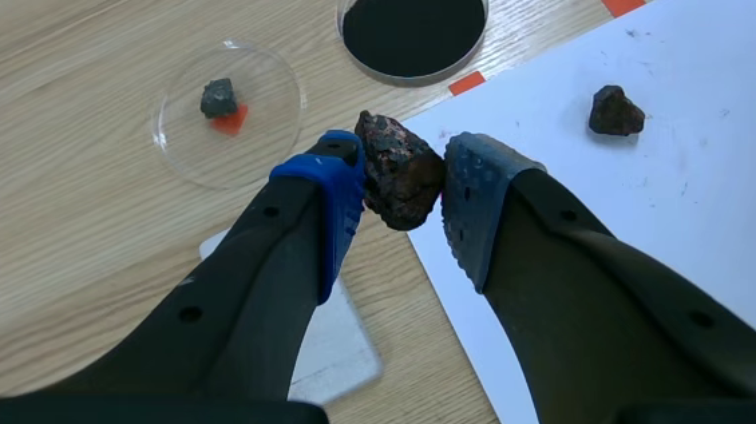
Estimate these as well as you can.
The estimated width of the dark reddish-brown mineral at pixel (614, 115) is 25 millimeters.
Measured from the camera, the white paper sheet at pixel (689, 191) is 263 millimeters away.
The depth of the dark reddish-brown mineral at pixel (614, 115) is 264 millimeters.
